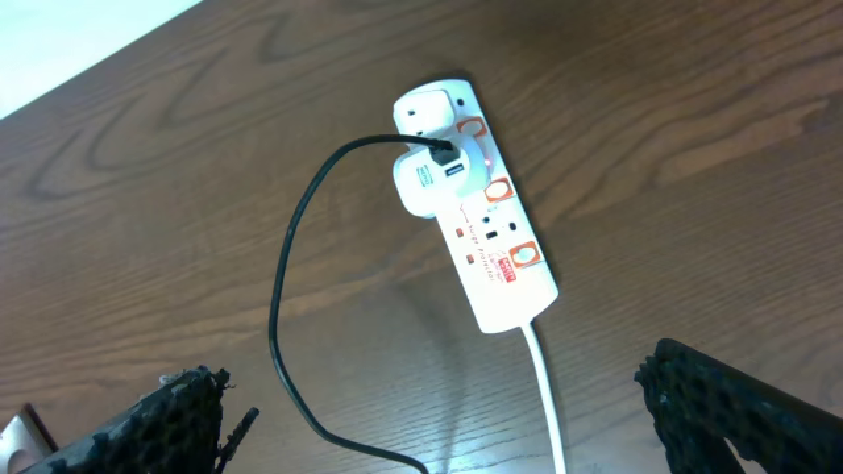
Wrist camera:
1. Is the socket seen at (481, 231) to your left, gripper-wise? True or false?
false
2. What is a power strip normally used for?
It is used to supply mains power to several electrical devices from a single wall outlet.
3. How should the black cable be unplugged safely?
Grip it by its plug and pull straight out rather than tugging on the cord.
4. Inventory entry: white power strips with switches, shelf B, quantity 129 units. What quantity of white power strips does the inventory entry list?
The entry lists 129 units.
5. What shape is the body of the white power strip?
It is a long, narrow rectangle with rounded corners.
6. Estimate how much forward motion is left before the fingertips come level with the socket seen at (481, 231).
0.230 meters
